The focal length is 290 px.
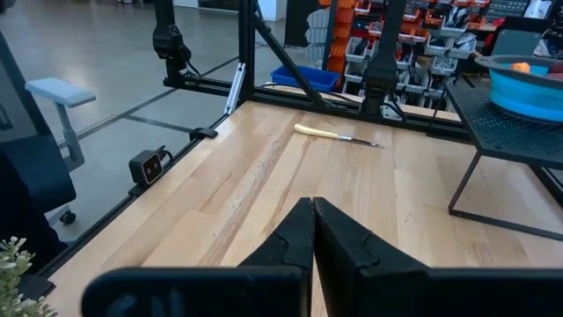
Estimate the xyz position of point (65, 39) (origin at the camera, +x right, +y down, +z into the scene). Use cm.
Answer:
(-326.1, -181.2, 420.0)

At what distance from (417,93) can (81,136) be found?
102.99 inches

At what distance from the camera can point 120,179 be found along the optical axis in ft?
5.742

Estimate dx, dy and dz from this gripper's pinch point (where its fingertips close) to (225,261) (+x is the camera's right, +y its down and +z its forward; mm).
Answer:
(-87, 117, 269)

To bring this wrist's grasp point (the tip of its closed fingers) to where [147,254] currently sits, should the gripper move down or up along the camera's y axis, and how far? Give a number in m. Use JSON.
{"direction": "down", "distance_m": 0.109}

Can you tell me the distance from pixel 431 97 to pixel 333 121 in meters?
1.796

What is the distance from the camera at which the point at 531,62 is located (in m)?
0.578

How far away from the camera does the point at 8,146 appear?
3.478 feet

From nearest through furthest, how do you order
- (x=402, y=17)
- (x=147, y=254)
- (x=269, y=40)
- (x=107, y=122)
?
(x=147, y=254) → (x=402, y=17) → (x=269, y=40) → (x=107, y=122)

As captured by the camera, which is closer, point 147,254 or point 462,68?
point 147,254

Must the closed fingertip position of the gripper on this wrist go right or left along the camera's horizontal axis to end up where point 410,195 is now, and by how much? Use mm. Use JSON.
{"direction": "right", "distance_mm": 225}

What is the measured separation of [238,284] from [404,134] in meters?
0.766

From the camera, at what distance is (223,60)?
3754 mm

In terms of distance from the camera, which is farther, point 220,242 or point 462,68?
point 462,68

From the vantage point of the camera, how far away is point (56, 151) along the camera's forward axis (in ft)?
3.491

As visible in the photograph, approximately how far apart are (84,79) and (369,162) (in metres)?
3.571

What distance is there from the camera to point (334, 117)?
78.5 cm

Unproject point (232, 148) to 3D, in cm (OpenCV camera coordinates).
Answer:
(-10.9, -2.5, 61.6)

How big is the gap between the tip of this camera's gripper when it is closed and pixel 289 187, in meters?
0.409

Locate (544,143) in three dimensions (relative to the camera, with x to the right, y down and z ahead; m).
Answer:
(0.406, -0.026, 0.433)

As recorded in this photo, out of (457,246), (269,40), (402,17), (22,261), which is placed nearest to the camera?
(22,261)

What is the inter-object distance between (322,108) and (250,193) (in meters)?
0.396

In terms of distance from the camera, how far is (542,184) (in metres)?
0.579

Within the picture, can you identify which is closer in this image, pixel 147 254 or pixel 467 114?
pixel 147 254

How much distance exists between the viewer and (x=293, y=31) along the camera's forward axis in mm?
4426

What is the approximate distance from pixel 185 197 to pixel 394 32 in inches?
23.32

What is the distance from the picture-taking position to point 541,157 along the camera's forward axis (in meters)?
0.395
